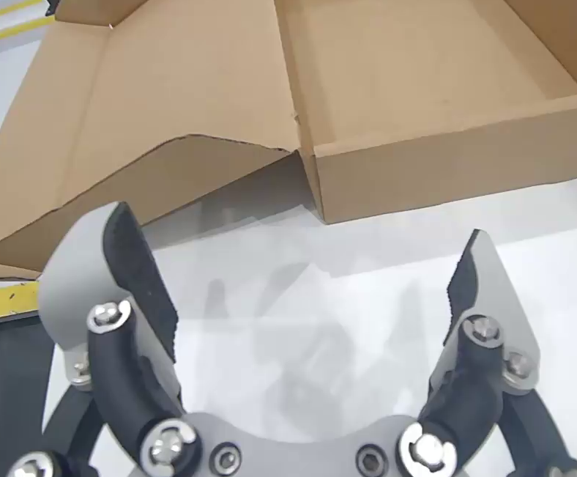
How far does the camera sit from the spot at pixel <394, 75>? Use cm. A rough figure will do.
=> 28 centimeters.
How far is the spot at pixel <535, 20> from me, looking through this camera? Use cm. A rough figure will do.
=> 27 centimeters.
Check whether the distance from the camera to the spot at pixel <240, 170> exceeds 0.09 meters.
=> Yes.
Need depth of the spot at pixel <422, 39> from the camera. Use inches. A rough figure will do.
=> 12 inches.
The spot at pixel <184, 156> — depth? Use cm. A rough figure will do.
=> 16 centimeters.
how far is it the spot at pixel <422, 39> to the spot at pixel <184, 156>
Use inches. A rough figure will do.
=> 10 inches.
